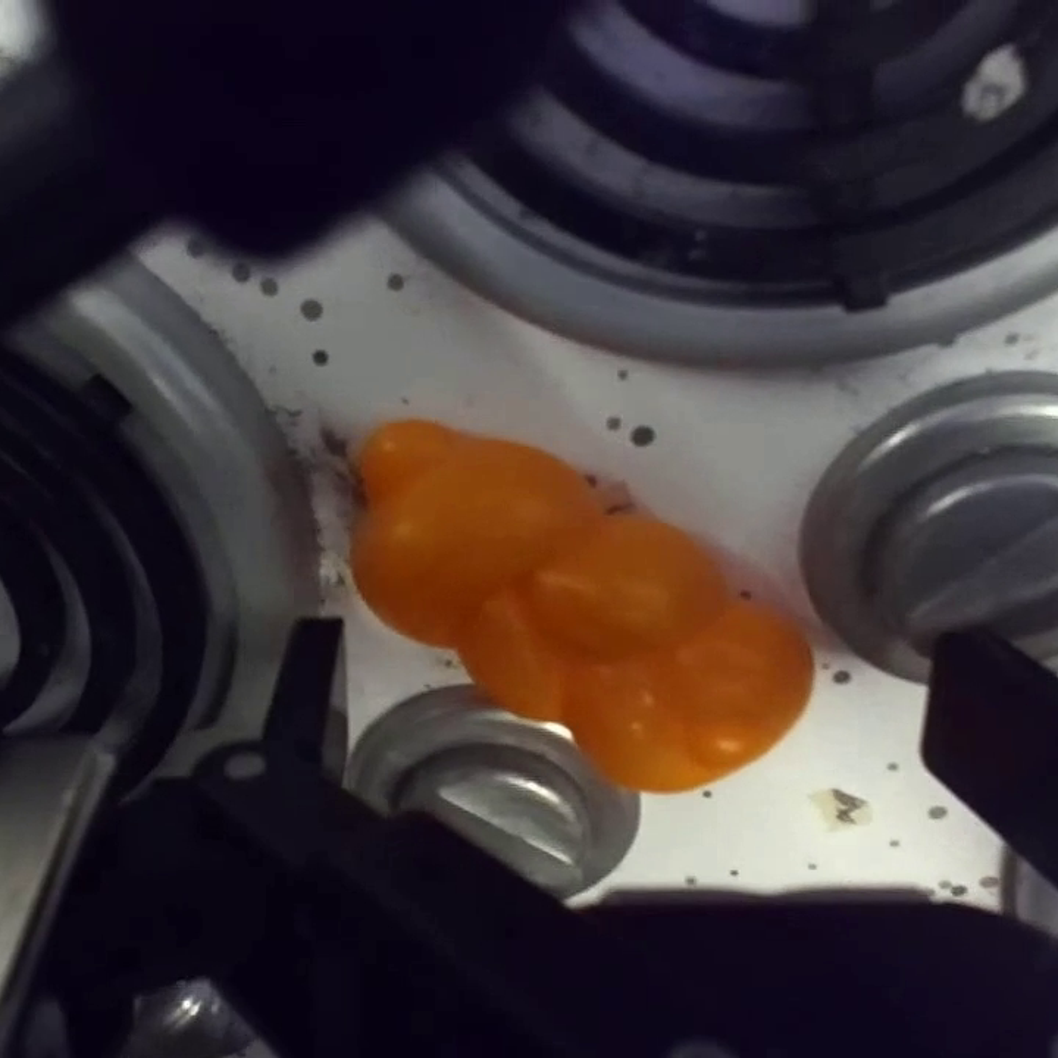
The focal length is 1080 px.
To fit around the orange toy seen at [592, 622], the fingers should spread 3.4 cm.
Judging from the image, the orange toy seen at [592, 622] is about 7.6 cm long.
